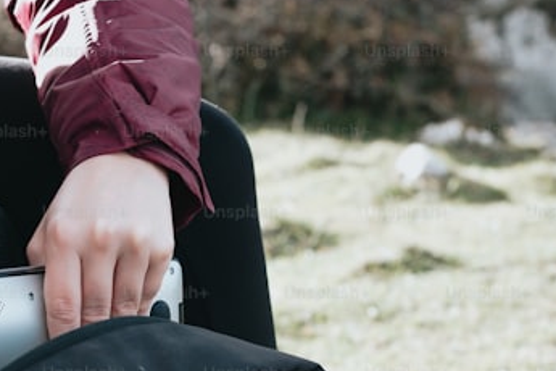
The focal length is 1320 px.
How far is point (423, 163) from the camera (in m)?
6.066
